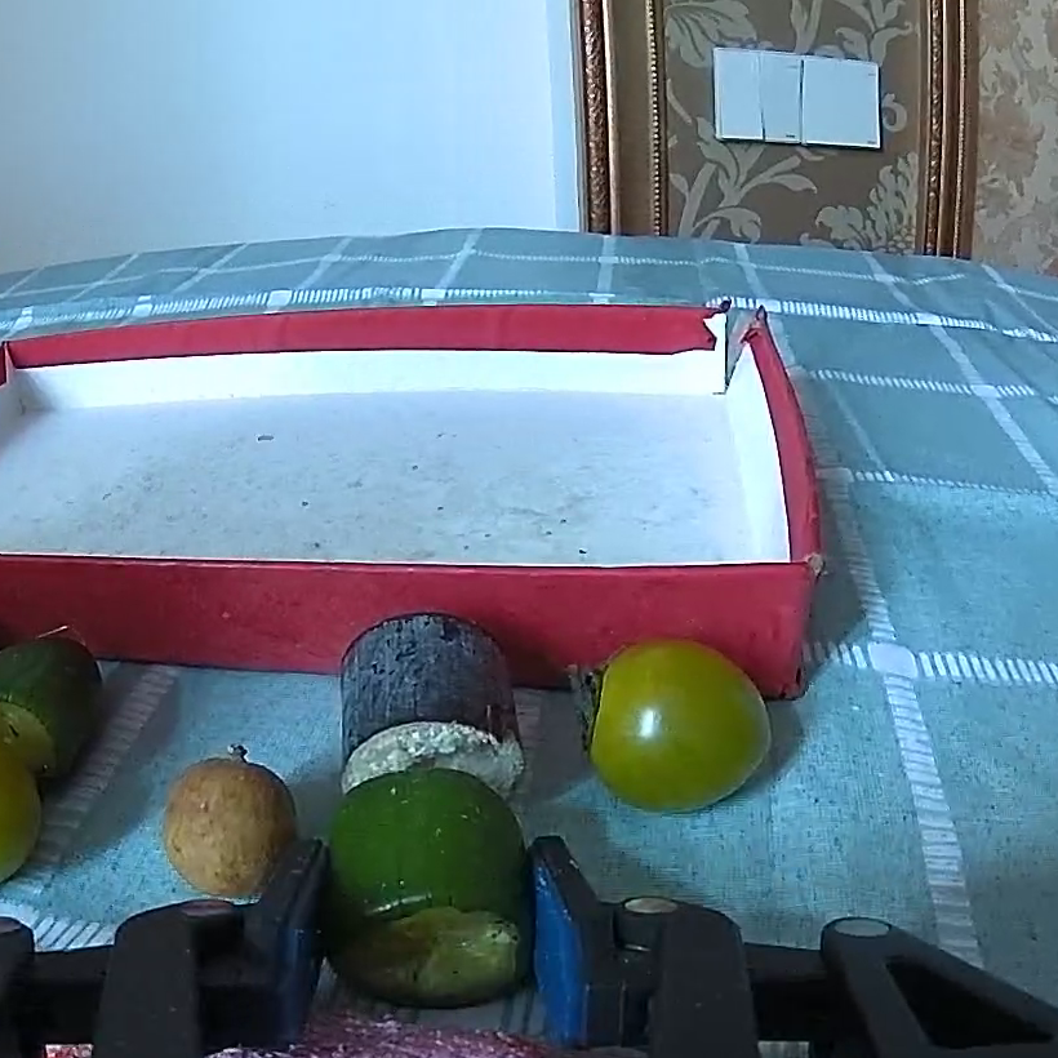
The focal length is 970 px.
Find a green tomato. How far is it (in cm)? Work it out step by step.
Pixel: (676, 723)
Edge pixels: (585, 737), (768, 715)
Size in pixels = √((768 - 585)² + (737 - 715)²) = 184 px
Physical size ≈ 3.5 cm
Distance = focal length × physical size / size in pixels = 970 × 3.5 / 184 = 18.5 cm
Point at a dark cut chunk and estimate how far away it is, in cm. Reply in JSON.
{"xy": [427, 707], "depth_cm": 16.6}
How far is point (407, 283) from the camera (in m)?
0.53
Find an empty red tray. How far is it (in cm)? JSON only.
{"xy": [280, 599], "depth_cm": 21.2}
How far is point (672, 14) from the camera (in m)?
0.70
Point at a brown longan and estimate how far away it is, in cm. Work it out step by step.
Pixel: (227, 825)
Edge pixels: (181, 878), (272, 772)
Size in pixels = √((272 - 181)² + (878 - 772)²) = 140 px
Physical size ≈ 2.5 cm
Distance = focal length × physical size / size in pixels = 970 × 2.5 / 140 = 17.3 cm
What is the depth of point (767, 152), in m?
0.78
